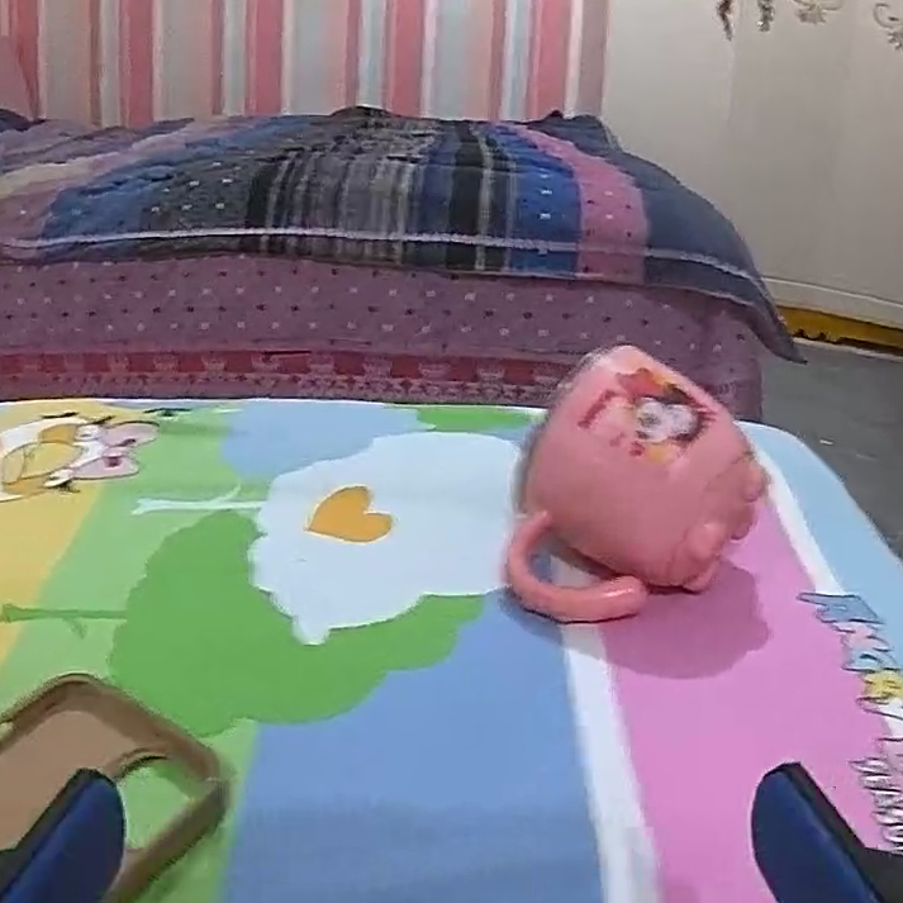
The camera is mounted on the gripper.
Query: the pink mug, width
Answer in millimetres. Just the number.
Result: 77
